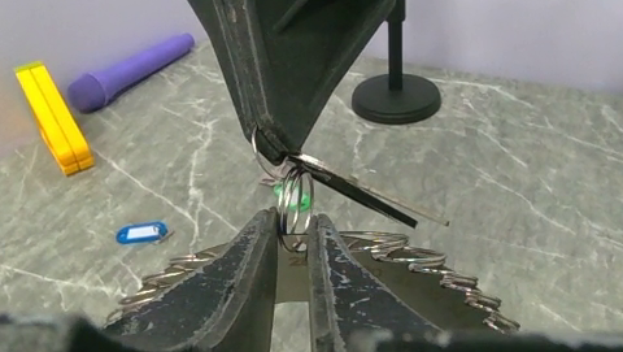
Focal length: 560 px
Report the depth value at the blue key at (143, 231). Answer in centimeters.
About 53.4 centimeters
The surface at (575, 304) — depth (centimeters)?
About 42.6 centimeters
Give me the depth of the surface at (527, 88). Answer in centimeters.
About 70.1 centimeters
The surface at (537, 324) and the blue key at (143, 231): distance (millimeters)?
About 352 millimeters
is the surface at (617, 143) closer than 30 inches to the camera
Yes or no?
Yes
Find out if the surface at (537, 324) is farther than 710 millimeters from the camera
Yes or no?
No
